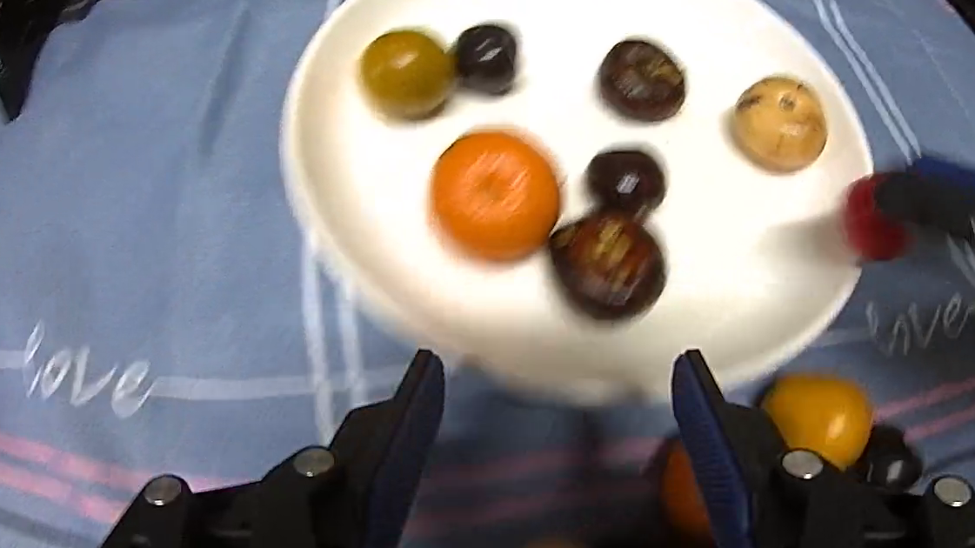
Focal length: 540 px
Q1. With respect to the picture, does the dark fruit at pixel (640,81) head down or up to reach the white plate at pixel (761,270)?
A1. down

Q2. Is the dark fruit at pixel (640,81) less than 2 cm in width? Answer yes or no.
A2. no

